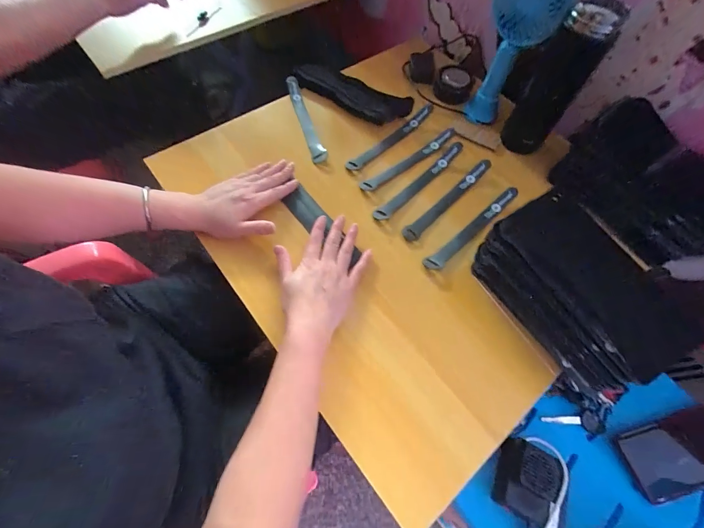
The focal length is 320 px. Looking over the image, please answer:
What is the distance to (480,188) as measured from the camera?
1.666 ft

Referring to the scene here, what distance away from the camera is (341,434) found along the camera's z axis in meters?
0.342

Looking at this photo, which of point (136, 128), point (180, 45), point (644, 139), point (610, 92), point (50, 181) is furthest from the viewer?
point (136, 128)

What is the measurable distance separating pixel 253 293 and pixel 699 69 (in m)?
0.710

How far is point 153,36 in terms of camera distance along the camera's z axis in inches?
29.18

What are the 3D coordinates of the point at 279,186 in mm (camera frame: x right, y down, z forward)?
(-106, -114, 468)

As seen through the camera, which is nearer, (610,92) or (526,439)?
(526,439)

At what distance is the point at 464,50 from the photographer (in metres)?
0.717

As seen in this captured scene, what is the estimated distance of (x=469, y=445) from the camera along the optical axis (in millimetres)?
344

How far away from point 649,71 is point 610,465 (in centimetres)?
59.0

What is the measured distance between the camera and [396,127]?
22.89 inches

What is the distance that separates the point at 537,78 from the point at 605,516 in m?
0.626

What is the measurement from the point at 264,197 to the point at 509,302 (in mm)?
359

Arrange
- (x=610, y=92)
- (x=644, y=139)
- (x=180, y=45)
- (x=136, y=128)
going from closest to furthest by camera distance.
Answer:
(x=644, y=139), (x=610, y=92), (x=180, y=45), (x=136, y=128)

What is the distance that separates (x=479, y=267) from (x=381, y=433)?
9.19 inches

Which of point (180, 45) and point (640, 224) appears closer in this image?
point (640, 224)

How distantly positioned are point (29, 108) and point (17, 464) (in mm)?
983

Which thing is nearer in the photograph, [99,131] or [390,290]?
[390,290]

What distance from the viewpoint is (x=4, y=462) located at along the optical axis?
17.8 cm

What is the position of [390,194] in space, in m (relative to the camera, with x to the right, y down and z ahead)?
(0.059, -0.108, 0.492)

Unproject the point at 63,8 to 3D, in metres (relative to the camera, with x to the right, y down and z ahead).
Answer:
(-0.611, -0.540, 0.674)

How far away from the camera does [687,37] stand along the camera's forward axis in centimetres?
45.8

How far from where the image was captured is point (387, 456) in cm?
33.4
